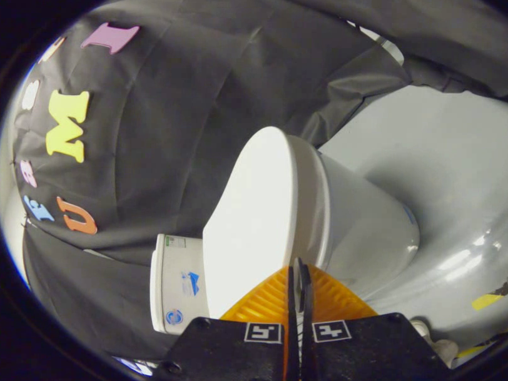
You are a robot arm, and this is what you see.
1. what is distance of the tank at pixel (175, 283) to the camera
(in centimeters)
Approximately 46.5 cm.
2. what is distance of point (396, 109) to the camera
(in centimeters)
Approximately 50.9 cm.
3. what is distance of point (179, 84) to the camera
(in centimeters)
Approximately 66.0 cm.
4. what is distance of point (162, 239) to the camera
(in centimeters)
Approximately 58.1 cm.
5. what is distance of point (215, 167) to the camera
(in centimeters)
Approximately 98.0 cm.
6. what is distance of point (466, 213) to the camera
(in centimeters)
Approximately 23.7 cm.
